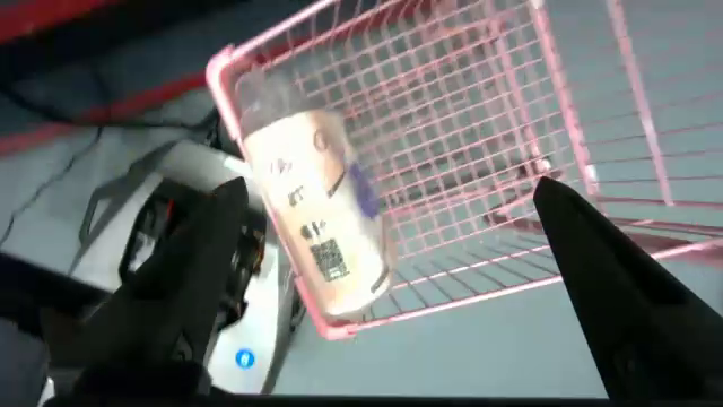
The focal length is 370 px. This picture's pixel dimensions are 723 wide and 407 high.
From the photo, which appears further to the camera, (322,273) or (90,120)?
(90,120)

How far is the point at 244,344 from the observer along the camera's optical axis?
76.6 cm

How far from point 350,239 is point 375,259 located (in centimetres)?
3.4

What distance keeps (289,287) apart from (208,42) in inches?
25.67

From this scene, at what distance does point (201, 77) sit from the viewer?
96.0 cm

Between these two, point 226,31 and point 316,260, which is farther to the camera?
point 226,31

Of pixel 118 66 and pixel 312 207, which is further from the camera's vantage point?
pixel 118 66

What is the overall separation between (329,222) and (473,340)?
0.818m

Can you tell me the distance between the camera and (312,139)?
340 mm

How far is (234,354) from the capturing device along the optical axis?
767 millimetres

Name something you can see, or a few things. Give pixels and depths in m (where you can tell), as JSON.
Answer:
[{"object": "pale wrapped pack", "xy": [316, 226], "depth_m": 0.336}, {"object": "cart", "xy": [486, 102]}]

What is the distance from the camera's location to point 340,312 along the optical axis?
0.353 meters

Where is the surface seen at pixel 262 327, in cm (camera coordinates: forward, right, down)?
(76.4, -20.4, 26.1)

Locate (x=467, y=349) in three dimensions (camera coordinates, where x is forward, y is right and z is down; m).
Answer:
(1.000, 0.286, 0.404)

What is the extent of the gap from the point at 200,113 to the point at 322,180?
837 mm

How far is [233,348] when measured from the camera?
0.764 meters

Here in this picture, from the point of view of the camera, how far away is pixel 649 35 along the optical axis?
1.054 meters

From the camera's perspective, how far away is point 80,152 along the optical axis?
1056 mm
